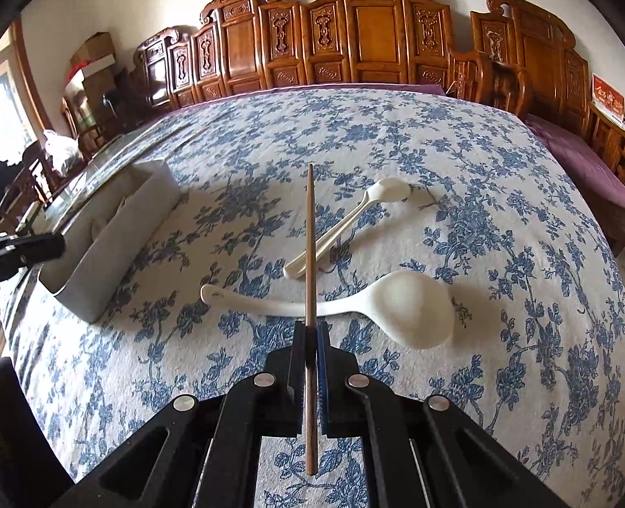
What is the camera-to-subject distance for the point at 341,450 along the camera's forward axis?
0.108 meters

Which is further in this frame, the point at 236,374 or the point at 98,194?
the point at 98,194

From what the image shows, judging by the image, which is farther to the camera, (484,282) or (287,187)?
(287,187)

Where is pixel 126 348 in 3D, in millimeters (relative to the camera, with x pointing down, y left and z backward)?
(77, 156, -162)

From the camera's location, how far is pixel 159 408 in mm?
129

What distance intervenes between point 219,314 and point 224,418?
0.124m

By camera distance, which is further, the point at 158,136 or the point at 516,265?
the point at 158,136

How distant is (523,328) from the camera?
130mm

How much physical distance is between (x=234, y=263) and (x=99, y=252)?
142mm

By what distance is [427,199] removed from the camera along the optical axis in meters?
0.225

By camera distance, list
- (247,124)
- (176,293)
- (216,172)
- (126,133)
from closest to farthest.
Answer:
(176,293), (216,172), (247,124), (126,133)

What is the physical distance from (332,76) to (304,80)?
145 mm

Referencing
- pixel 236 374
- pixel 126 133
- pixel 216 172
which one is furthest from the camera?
pixel 126 133

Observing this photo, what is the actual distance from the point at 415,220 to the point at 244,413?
0.198 meters

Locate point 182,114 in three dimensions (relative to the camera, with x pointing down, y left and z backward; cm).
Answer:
(-43.6, 39.8, -63.8)

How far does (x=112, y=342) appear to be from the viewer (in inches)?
6.60

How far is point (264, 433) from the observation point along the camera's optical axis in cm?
6.3

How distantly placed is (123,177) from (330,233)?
319mm

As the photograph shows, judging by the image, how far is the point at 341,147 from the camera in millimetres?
311

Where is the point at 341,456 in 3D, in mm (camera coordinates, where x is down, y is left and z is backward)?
(107, -16, -105)

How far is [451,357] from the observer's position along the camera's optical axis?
131 mm

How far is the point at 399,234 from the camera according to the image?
201 mm

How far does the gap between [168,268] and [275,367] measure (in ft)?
0.586
